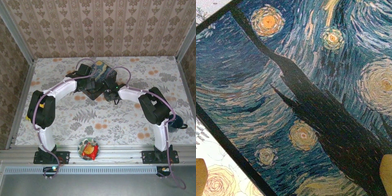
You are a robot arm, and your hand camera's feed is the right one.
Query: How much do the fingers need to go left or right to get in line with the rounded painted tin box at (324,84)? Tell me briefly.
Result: 2.0 cm right or so.
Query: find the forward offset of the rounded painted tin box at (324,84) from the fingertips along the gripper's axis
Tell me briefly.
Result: Around 3.5 cm forward.
